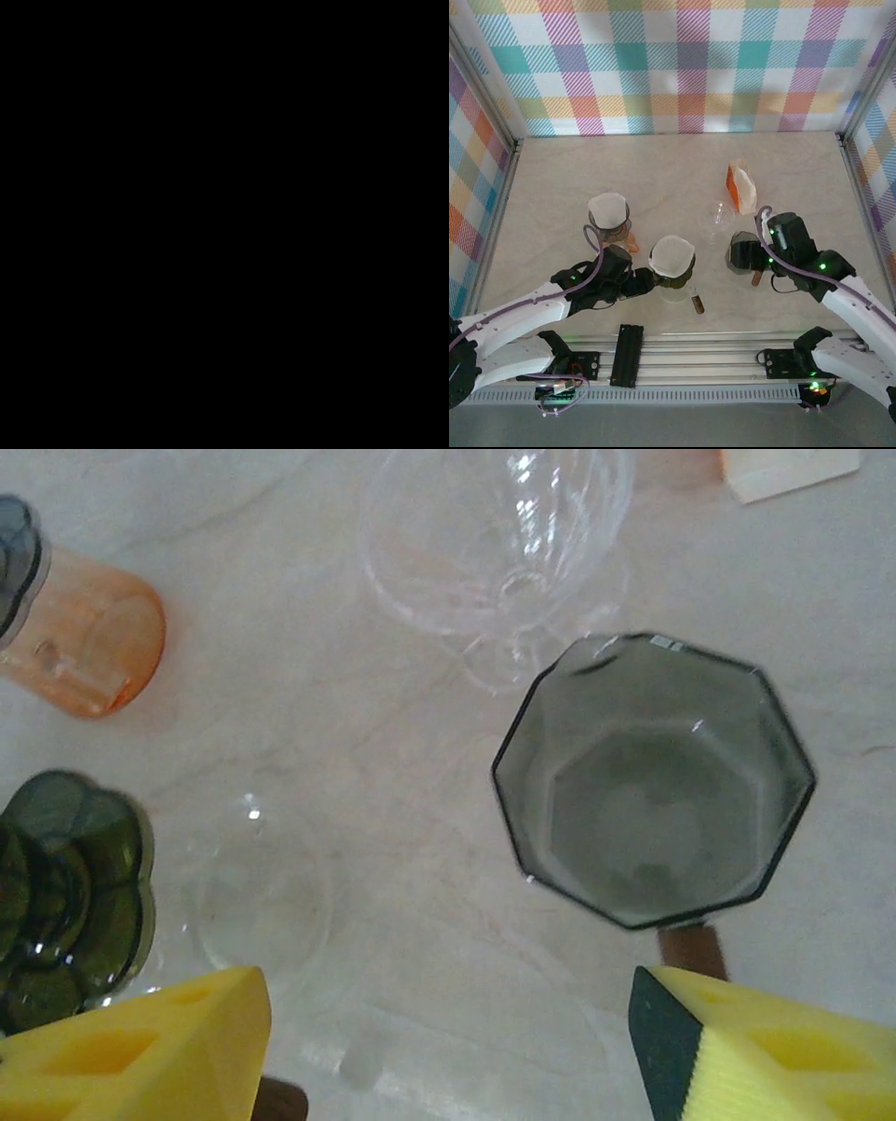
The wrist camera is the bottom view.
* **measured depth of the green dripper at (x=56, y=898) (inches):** 7.3
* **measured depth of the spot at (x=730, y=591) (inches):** 9.6
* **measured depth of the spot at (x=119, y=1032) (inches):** 2.8
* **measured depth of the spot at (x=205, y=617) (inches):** 14.2
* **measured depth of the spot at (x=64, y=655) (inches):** 12.0
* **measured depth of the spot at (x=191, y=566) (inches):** 14.8
